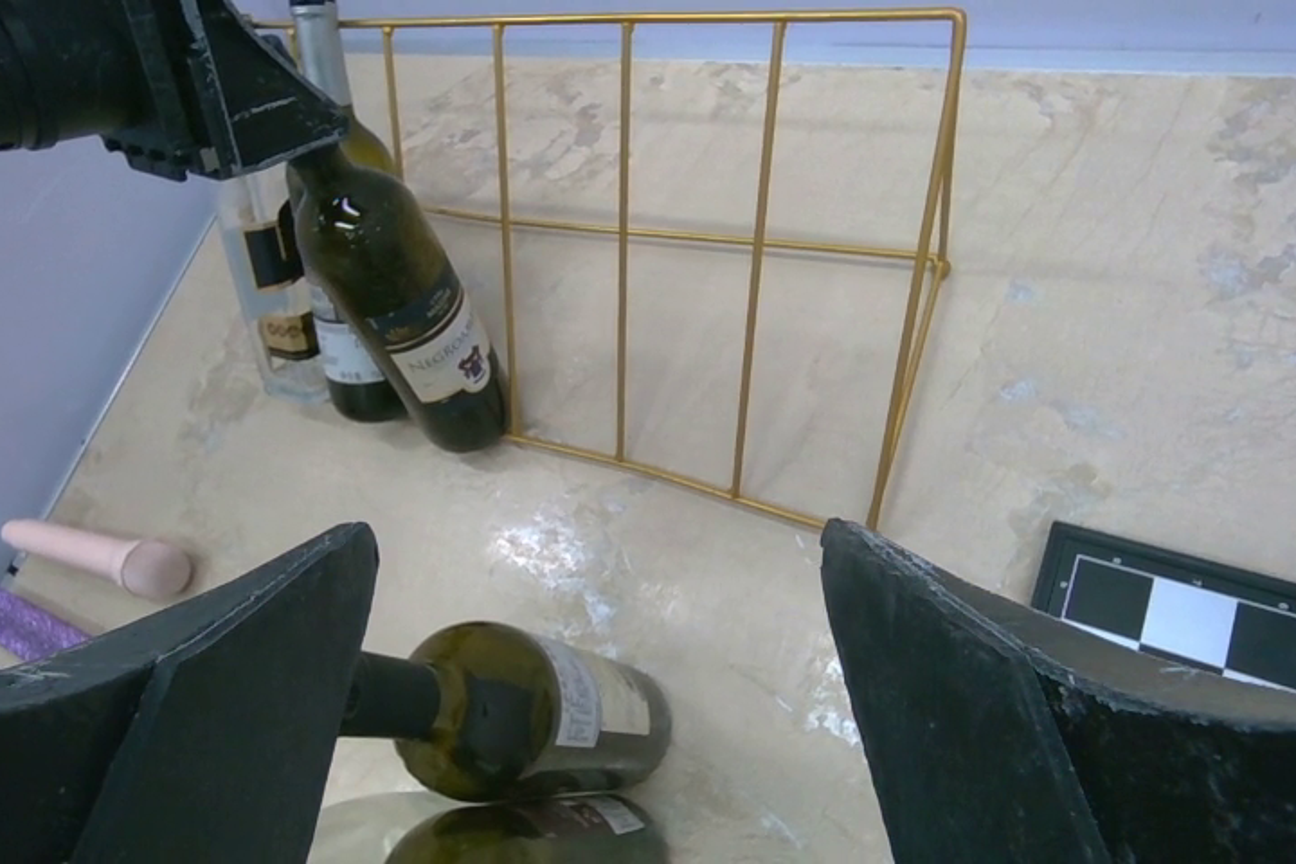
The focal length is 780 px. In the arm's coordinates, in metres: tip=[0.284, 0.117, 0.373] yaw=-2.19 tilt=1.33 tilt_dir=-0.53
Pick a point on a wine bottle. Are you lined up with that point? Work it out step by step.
Wine bottle: at (519, 719)
Spot straight below the gripper: (817, 768)
Offset right in the image ≈ -0.091 m
Offset up in the image ≈ 0.004 m
Image right, in the arm's axes = (cos(yaw), sin(yaw)) = (cos(-2.19), sin(-2.19)) = (-0.580, -0.814)
Image up, in the arm's axes = (-sin(yaw), cos(yaw)) = (0.814, -0.580)
Move = offset right × image right + offset up × image up = -0.091 × (-0.580, -0.814) + 0.004 × (0.814, -0.580) = (0.056, 0.072) m
New position = tip + move = (0.284, 0.117) + (0.056, 0.072) = (0.340, 0.189) m
Length of the move = √(0.056² + 0.072²) = 0.091 m
Lined up (within 0.02 m)? 0.091 ≥ 0.02, so no
